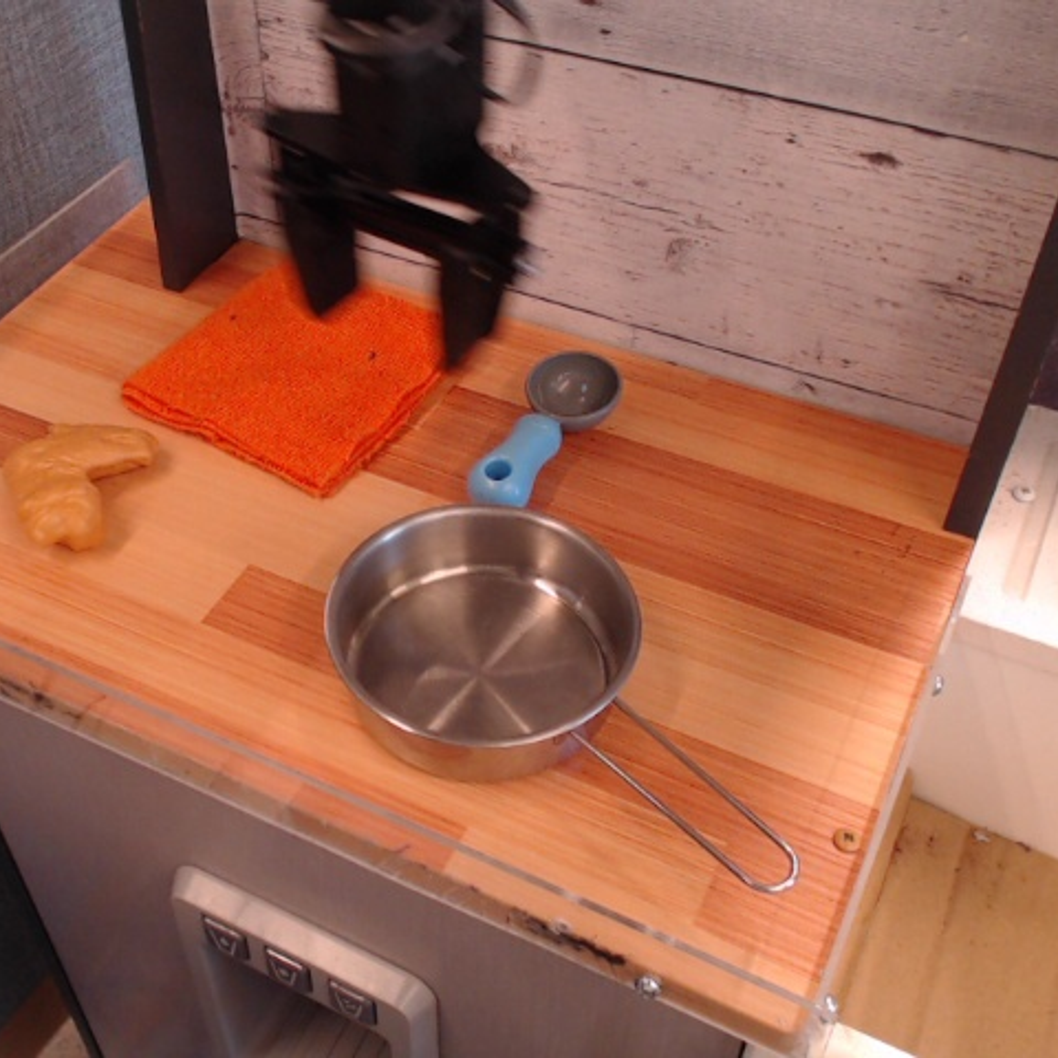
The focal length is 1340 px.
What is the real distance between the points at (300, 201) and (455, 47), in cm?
7.3
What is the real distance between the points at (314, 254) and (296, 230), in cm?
1.0
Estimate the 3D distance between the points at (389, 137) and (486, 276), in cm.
5.2
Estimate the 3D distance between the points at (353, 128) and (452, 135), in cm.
3.3
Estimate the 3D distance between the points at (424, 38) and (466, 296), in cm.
7.9
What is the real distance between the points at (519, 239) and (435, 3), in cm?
7.3
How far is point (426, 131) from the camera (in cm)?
41.0
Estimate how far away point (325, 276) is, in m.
0.468
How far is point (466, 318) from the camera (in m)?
0.432
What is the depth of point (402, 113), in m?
0.398
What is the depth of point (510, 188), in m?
0.411
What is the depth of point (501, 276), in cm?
42.4
